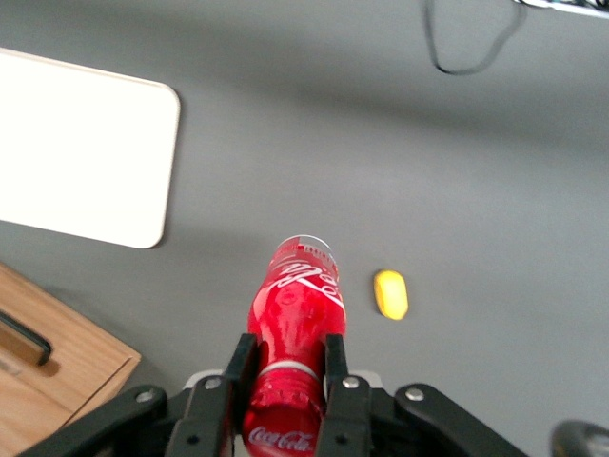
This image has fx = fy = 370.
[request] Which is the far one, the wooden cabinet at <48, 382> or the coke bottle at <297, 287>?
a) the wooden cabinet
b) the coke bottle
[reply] a
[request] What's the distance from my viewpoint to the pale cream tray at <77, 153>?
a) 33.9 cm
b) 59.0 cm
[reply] b
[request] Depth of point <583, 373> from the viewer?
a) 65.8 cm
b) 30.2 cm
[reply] a
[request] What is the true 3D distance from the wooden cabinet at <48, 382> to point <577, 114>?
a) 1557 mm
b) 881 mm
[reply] b
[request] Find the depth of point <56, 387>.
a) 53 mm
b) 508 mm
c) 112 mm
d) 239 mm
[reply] b
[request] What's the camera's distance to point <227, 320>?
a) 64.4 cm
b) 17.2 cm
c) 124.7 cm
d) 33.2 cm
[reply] a
